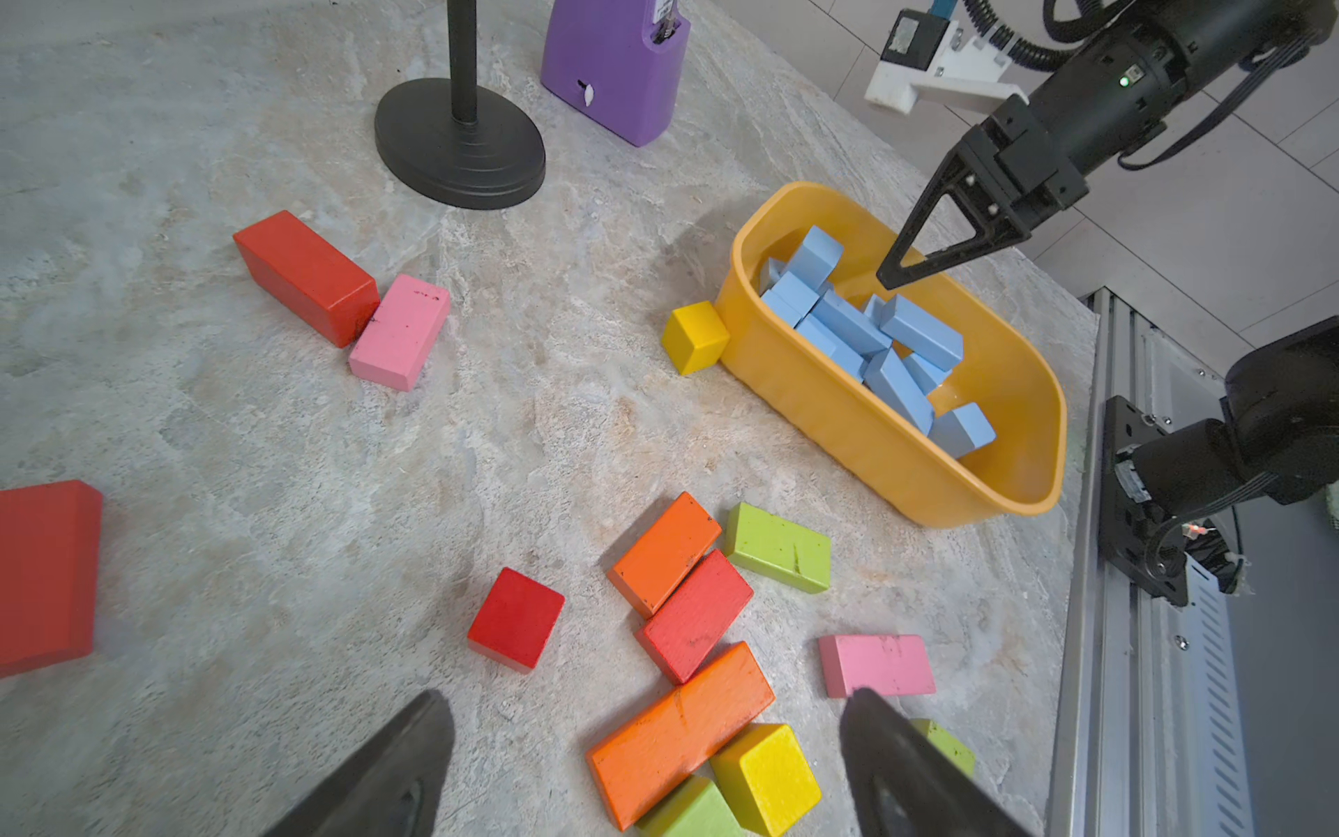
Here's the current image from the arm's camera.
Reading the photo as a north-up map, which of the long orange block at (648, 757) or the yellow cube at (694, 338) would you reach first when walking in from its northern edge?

The yellow cube.

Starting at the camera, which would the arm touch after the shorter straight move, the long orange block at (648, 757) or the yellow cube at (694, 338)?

The long orange block.

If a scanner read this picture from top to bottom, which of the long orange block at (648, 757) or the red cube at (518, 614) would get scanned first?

The red cube.

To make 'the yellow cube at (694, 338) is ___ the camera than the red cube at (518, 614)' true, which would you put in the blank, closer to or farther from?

Farther from.

